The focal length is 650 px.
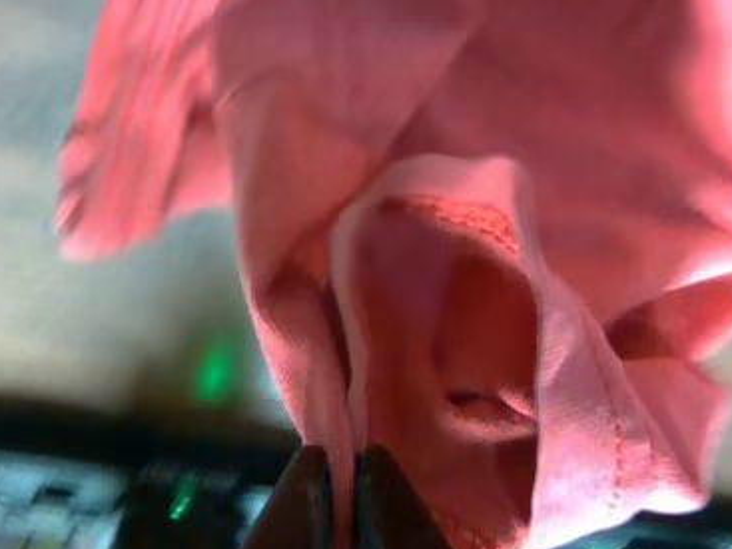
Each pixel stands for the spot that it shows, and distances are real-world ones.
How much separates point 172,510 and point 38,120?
190 mm

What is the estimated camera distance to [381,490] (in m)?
0.077

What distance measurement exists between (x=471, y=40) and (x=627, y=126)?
0.181 feet

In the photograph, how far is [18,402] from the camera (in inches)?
12.20

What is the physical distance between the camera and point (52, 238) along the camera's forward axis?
0.772 feet

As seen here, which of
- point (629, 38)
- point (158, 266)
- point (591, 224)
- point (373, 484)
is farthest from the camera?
point (158, 266)

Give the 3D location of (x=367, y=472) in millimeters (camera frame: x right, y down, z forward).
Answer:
(0, 25, 83)

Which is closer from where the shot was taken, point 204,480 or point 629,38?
point 629,38

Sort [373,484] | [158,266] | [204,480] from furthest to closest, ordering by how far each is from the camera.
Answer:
[204,480]
[158,266]
[373,484]

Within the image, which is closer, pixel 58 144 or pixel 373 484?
pixel 373 484

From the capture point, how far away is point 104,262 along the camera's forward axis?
0.243 metres

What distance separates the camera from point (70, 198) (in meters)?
0.220

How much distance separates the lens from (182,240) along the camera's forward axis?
0.234m

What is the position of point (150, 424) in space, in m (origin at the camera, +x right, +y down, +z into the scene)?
(-0.107, 0.074, 0.318)

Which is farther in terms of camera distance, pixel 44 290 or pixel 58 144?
pixel 44 290

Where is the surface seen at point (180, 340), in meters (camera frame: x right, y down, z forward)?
(-0.079, 0.028, 0.273)

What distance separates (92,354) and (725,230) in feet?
0.822

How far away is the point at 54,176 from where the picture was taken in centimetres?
21.5

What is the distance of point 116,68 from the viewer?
18.3cm

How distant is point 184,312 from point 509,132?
147mm

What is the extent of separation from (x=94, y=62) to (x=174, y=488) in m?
0.201

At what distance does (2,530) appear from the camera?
1.069ft

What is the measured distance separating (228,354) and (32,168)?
0.358ft
